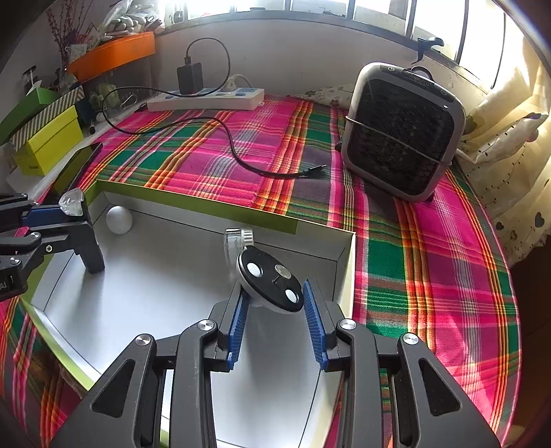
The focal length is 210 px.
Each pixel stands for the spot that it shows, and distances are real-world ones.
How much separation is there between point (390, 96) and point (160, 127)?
0.339m

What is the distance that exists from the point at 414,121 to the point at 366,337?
0.180m

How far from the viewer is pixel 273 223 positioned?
5.41 inches

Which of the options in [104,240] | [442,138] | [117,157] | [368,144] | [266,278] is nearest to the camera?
[266,278]

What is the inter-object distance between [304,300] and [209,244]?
8.4 cm

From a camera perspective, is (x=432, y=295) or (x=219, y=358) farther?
(x=432, y=295)

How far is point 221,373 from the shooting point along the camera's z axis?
101mm

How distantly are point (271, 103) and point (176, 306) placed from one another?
1.254 ft

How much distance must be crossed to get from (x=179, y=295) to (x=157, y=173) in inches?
6.02

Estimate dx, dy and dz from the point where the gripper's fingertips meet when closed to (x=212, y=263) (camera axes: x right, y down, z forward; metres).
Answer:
(-0.045, -0.014, 0.016)

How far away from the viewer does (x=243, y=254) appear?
112 mm

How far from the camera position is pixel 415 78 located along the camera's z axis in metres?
0.118

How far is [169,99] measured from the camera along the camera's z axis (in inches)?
13.17

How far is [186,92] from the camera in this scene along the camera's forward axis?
33.5 centimetres

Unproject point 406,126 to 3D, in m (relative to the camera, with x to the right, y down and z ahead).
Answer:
(0.121, -0.095, 0.148)

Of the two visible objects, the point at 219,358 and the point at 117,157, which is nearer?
the point at 219,358

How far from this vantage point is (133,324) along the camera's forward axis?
0.367 feet

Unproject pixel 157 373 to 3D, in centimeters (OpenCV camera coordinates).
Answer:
(-4.5, 5.5, 6.0)

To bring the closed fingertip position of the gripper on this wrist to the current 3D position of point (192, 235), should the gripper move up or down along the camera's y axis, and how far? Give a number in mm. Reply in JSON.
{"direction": "up", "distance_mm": 33}

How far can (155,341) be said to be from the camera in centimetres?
6.7

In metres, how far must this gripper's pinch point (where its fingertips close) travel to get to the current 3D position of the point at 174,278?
0.071

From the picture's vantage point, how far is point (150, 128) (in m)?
0.294

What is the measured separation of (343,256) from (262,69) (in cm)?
47.4

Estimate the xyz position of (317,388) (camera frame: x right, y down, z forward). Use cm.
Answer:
(2.5, 9.1, 9.6)

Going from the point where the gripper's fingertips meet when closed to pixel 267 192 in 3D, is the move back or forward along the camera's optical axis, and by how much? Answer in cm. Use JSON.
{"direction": "forward", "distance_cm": 6.6}

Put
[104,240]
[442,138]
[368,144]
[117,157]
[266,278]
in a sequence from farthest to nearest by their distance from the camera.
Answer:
[117,157] > [368,144] > [104,240] > [442,138] > [266,278]
